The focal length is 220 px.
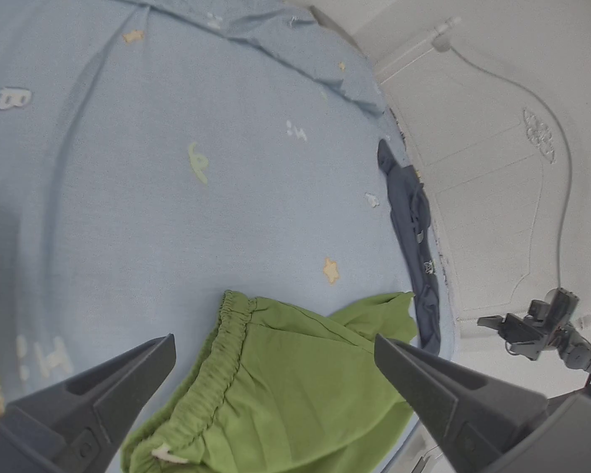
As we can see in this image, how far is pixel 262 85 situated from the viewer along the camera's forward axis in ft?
1.102

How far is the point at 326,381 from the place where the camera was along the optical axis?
19.4 centimetres

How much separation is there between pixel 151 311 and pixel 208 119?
0.753 feet

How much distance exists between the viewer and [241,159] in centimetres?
25.9

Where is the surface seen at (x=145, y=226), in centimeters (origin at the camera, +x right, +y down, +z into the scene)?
(-13.1, -0.8, 16.4)

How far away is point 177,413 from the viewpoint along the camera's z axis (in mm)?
106

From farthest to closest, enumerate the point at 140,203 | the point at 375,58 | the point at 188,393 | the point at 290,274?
the point at 375,58, the point at 290,274, the point at 140,203, the point at 188,393

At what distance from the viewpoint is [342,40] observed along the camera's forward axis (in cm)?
60.9

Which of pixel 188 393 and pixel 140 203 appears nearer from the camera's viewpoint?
pixel 188 393

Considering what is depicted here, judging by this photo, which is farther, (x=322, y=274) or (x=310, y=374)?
(x=322, y=274)

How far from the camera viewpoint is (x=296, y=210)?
300 millimetres

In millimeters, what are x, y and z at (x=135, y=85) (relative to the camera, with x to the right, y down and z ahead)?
(-184, -179, 181)

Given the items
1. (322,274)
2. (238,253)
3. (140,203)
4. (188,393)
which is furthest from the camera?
(322,274)

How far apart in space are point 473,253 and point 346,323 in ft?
2.549

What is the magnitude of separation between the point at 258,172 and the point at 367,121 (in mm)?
551

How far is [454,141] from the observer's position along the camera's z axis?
2.520 feet

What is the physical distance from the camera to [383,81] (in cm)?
99.6

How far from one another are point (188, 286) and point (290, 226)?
15.0 centimetres

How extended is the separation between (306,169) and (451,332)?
794mm

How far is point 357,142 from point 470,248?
64.5cm

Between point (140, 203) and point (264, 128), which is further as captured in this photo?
point (264, 128)

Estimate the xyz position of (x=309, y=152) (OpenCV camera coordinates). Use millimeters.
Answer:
(26, -148, 366)

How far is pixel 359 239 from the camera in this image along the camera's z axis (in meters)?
0.392
